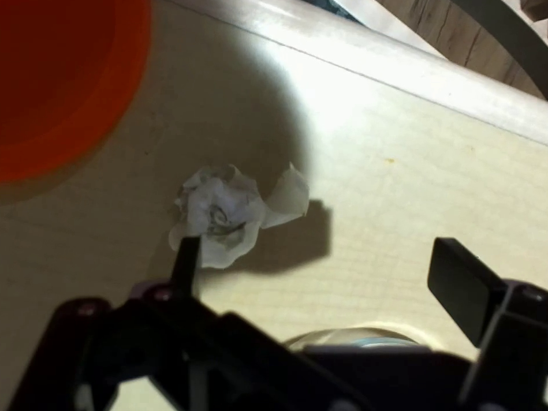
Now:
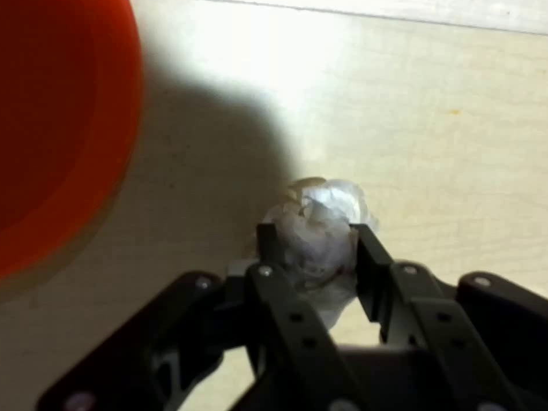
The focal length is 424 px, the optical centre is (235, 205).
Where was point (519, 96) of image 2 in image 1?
[447, 163]
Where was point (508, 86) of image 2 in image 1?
[439, 152]
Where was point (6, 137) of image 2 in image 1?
[29, 77]
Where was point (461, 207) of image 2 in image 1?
[381, 241]
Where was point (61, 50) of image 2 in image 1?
[89, 24]
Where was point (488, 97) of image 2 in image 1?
[421, 156]
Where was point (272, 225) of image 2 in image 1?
moved
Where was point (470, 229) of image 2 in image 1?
[385, 263]
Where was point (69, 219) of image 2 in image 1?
[58, 154]
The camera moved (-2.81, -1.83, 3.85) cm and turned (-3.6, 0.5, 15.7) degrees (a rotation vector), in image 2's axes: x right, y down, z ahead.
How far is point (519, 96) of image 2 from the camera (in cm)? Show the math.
Match in image 1: (447, 163)
Lens distortion: small
With the camera's turn undone = (447, 163) rotated by (3.6, -0.5, -15.7) degrees = (422, 80)
Shift in x = 422 - 519 = -97 px
Pixels from centre = 422 - 235 = 187 px
Depth = (focal length · move right - pixels from centre · move ahead) / shift = (424 · (-2.81) - 187 · 3.85) / (-97) = (-1191.44 - 719.95) / (-97) = -1911.39 / (-97) = 19.7 cm
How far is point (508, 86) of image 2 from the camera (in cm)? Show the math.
Match in image 1: (439, 152)
Lens distortion: small
With the camera's turn undone = (439, 152) rotated by (3.6, -0.5, -15.7) degrees = (412, 72)
Shift in x = 412 - 508 = -96 px
Pixels from centre = 412 - 235 = 177 px
Depth = (focal length · move right - pixels from centre · move ahead) / shift = (424 · (-2.81) - 177 · 3.85) / (-96) = (-1191.44 - 681.45) / (-96) = -1872.89 / (-96) = 19.5 cm
